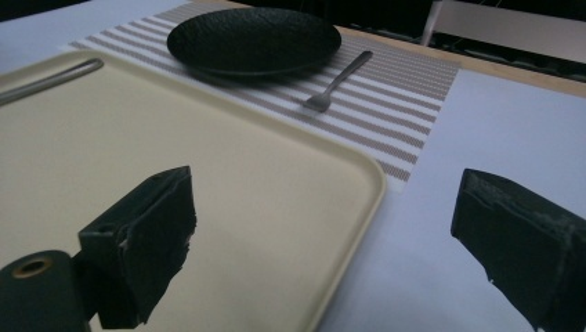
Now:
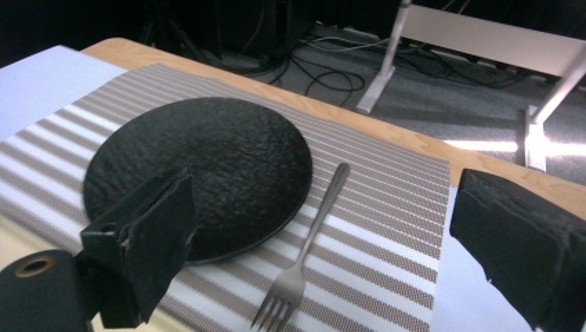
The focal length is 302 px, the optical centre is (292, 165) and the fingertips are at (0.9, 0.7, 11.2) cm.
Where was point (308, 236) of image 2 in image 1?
[332, 83]
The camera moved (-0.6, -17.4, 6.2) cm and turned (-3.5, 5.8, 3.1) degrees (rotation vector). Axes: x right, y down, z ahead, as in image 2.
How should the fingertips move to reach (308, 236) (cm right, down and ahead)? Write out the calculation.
In image 1: (332, 83)
Lens distortion: small
Corrected for the turn = (332, 83) rotated by (3.5, -5.8, -3.1) degrees = (297, 62)
Shift in y = 62 - 236 = -174 px
Pixels from centre = 62 - 165 = -103 px
Depth = (focal length × move down - pixels from centre × move ahead) / shift = (302 × (-17.4) - (-103) × 6.2) / (-174) = (-5254.8 - (-638.6)) / (-174) = -4616.2 / (-174) = 26.5 cm
Right of the camera = (x - centre x) × depth / focal length = (308 - 292) × 26.5 / 302 = 1.4 cm
Down from the camera = (y - centre y) × depth / focal length = (236 - 165) × 26.5 / 302 = 6.2 cm
Offset = (right, down, depth) - fingertips = (1.4, 6.2, 26.5) - (0.9, 0.7, 11.2) = (0.5, 5.5, 15.3) cm
Is that point where the fingertips would close? no
